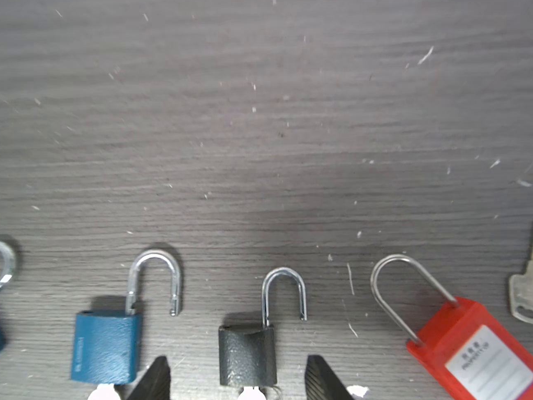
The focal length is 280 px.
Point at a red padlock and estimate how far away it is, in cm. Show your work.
Pixel: (464, 347)
Edges: (423, 366), (483, 306)
Span in pixels = sqrt((483 - 423)^2 + (366 - 306)^2) = 85 px
Real span: about 4.0 cm
Distance from the camera = focal length * real span / span in pixels = 280 * 4.0 / 85 = 13.2 cm
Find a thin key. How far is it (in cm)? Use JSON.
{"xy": [532, 294], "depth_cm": 14.9}
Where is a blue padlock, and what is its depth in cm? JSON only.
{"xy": [105, 360], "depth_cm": 15.6}
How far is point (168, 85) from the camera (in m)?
0.186
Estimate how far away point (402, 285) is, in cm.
15.8
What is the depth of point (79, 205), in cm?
18.3
